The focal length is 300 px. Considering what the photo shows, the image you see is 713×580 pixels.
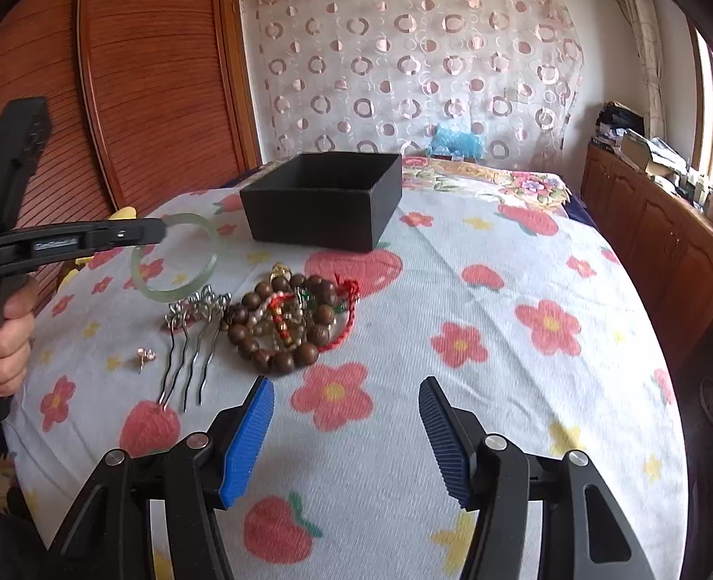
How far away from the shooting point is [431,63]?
150.7cm

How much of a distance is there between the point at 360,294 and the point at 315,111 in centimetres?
218.3

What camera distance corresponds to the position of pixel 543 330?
17.6 centimetres

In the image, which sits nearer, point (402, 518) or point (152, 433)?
point (402, 518)

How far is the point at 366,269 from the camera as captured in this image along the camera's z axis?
0.781 ft

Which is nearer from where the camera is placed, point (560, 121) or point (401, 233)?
point (401, 233)

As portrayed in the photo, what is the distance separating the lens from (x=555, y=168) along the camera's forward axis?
1.635m

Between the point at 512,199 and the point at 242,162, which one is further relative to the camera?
the point at 242,162

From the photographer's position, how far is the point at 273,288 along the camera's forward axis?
20.4 centimetres

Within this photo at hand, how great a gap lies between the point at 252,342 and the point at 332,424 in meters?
0.070

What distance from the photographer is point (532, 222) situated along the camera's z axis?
0.295 m

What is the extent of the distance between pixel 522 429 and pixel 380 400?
79 mm

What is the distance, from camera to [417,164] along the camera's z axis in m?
1.293

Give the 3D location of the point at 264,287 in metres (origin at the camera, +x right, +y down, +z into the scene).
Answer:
(-0.063, -0.002, 0.200)

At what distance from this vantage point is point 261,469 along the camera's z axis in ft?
0.396

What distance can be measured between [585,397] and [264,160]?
2.598 m

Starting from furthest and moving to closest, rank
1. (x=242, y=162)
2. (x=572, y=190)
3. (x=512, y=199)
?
(x=572, y=190) > (x=242, y=162) > (x=512, y=199)

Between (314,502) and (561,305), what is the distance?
0.700 feet

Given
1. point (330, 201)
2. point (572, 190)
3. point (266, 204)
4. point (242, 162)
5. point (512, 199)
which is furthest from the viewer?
point (572, 190)

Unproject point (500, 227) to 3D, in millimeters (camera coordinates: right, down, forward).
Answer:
(151, -68, 285)

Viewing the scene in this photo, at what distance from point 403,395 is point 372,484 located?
51mm

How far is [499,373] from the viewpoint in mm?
154

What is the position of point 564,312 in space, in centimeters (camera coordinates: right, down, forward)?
(15.8, 1.4, 18.7)
